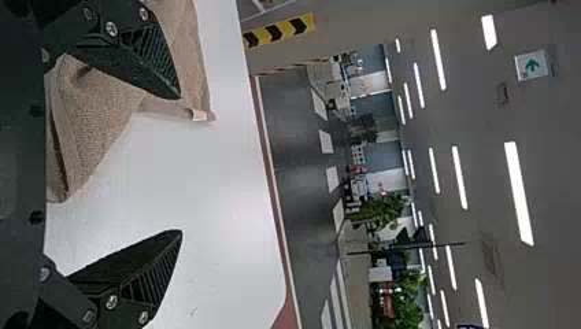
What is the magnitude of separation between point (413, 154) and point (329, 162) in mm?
3477

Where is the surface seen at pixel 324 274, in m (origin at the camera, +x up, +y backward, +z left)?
(-1.805, -4.803, -0.471)

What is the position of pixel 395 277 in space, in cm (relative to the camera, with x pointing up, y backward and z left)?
(-419.6, -1086.9, -368.3)

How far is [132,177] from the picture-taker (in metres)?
0.309

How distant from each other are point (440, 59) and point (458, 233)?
12.920ft

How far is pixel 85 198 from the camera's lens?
0.842 feet

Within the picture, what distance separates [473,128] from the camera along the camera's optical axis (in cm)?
481.8

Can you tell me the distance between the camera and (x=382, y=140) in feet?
32.571

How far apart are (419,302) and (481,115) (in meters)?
8.350

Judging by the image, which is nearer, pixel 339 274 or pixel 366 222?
pixel 339 274

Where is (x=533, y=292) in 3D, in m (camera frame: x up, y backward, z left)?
(-1.619, -3.689, -2.986)

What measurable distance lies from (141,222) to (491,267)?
597.4 centimetres

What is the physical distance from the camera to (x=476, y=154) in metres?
4.876

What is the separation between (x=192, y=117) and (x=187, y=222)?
0.452 feet

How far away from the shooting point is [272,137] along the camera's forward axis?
3461 mm

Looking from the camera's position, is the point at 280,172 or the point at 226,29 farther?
the point at 280,172

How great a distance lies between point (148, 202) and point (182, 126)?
0.125 metres

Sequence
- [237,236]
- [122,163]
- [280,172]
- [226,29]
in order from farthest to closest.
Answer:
[280,172]
[226,29]
[237,236]
[122,163]

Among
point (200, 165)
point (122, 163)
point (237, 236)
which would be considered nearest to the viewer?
point (122, 163)

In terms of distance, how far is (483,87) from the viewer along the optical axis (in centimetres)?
414.0

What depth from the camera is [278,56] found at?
8.735 ft

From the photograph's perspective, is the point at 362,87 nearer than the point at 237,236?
No

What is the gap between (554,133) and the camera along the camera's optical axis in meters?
2.747
